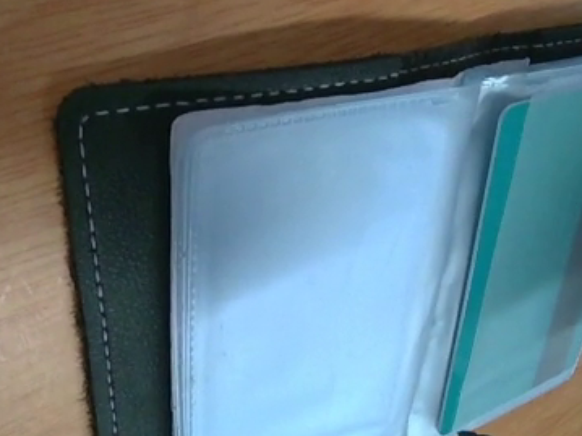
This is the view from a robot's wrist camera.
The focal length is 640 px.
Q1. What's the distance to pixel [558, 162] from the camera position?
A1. Close to 0.142m.

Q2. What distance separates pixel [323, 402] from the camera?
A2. The depth is 0.131m.

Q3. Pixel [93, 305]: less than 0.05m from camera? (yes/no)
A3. no

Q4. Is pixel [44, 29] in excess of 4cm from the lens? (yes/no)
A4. yes

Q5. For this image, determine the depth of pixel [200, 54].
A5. The depth is 0.097m.

